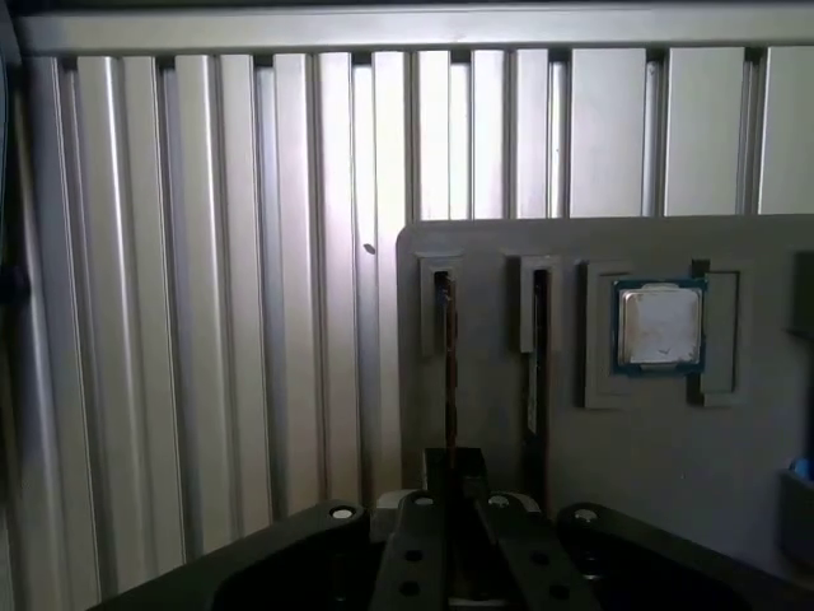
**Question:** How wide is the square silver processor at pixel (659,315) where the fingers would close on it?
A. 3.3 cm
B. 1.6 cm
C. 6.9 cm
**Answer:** A. 3.3 cm

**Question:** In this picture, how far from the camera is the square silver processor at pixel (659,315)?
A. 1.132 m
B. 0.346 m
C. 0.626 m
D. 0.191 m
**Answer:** D. 0.191 m

